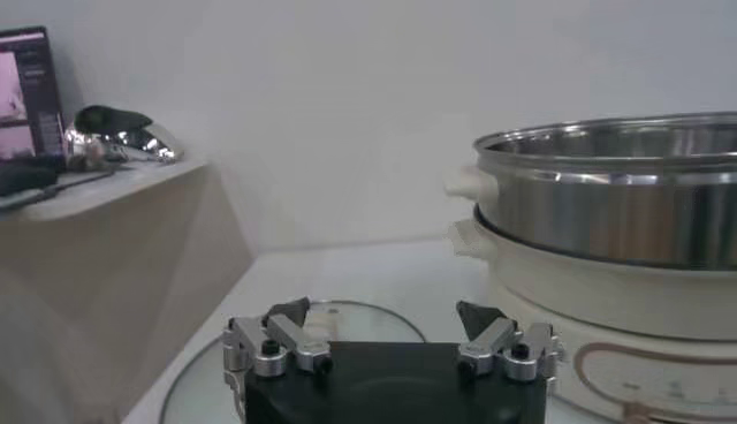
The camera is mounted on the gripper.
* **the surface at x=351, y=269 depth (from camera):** 26 inches
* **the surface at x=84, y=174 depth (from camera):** 24 inches
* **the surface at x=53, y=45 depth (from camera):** 27 inches
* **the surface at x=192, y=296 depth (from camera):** 32 inches
